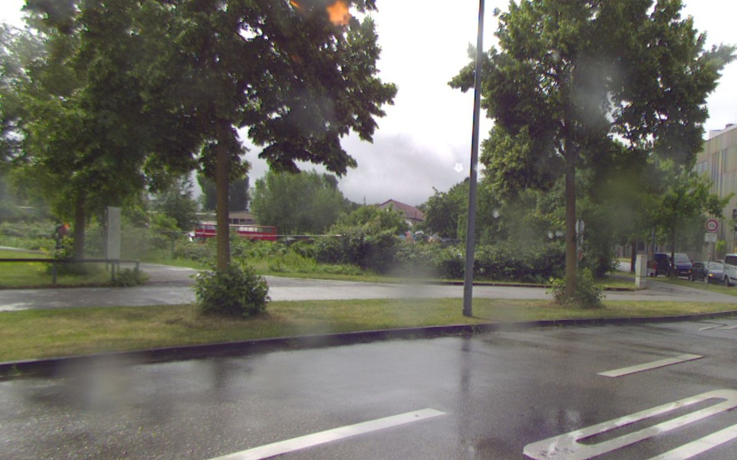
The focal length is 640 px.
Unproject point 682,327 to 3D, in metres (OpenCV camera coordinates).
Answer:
(6.94, 2.06, 13.50)

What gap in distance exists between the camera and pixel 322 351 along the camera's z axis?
922 centimetres

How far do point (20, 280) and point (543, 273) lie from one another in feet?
72.4

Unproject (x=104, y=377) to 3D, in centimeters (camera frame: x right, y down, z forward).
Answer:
(-283, 155, 718)

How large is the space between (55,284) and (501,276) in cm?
1924

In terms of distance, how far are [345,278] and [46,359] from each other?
52.2 feet

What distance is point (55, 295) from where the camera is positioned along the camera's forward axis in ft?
48.4

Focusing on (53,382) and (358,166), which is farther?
(358,166)

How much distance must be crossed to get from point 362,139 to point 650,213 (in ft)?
111

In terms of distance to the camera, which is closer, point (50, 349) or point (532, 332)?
point (50, 349)

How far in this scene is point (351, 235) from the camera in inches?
1210

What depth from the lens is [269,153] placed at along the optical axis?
13.8 metres

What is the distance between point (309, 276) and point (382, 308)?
9337 millimetres

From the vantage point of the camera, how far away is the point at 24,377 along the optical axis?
7326mm

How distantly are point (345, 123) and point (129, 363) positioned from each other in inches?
288

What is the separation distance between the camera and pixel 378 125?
14649 mm

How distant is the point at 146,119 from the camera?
11353 mm

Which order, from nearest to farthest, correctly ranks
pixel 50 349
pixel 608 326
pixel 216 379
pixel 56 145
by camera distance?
pixel 50 349, pixel 56 145, pixel 216 379, pixel 608 326

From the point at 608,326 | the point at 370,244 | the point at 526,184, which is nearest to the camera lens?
the point at 608,326

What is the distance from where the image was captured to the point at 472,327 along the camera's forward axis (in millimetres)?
12268

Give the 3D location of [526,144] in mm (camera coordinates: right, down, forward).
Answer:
(3765, -1956, 14969)

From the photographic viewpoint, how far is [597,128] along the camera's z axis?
1677 centimetres

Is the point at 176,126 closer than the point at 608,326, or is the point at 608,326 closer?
the point at 176,126
